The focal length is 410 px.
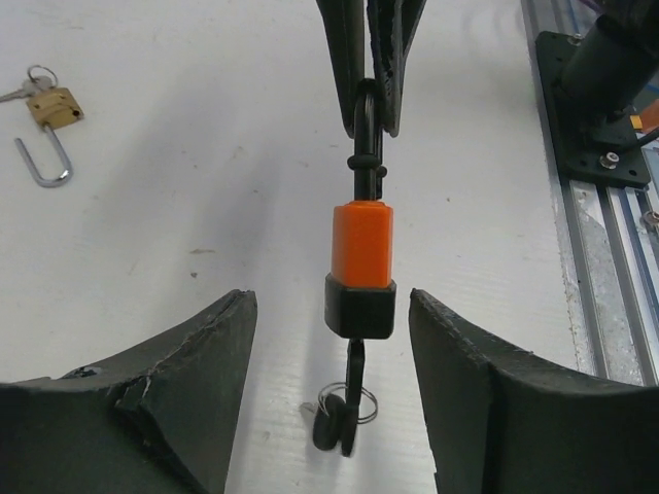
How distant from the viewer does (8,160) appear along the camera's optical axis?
270 mm

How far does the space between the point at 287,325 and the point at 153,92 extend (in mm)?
223

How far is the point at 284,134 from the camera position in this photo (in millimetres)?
308

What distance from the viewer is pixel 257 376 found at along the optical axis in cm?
21.4

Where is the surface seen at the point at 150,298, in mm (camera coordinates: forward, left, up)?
(230, 102, -27)

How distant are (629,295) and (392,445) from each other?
0.192 meters

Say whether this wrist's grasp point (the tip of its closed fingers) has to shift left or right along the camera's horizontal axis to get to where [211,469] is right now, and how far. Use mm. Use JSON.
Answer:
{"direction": "left", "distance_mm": 30}

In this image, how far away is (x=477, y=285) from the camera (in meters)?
0.255

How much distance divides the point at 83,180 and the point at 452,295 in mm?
252

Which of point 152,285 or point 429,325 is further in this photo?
point 152,285

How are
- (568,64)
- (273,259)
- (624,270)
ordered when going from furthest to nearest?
1. (568,64)
2. (624,270)
3. (273,259)

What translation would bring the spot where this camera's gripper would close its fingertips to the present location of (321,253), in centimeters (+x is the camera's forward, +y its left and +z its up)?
(10.7, 0.5, 1.6)

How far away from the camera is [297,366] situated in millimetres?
218

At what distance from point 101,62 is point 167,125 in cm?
9.6

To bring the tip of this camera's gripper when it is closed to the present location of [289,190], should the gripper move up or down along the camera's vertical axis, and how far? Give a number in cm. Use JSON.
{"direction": "up", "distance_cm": 6.0}

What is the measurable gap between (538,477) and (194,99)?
33.1cm

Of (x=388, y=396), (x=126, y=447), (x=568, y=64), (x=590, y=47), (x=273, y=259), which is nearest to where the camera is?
(x=126, y=447)

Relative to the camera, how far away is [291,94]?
13.08 inches

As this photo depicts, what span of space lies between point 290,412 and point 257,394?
1.9 cm

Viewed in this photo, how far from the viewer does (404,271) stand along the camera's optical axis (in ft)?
0.839

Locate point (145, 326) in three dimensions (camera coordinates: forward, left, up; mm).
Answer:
(222, 102, -42)

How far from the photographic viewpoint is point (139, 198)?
0.265 m

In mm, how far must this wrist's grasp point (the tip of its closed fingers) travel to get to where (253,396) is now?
91

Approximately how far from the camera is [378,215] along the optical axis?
122mm

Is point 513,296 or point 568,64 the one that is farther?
point 568,64

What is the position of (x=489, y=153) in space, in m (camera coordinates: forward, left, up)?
(0.319, -0.126, 0.077)

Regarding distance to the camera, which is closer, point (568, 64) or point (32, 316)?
point (32, 316)
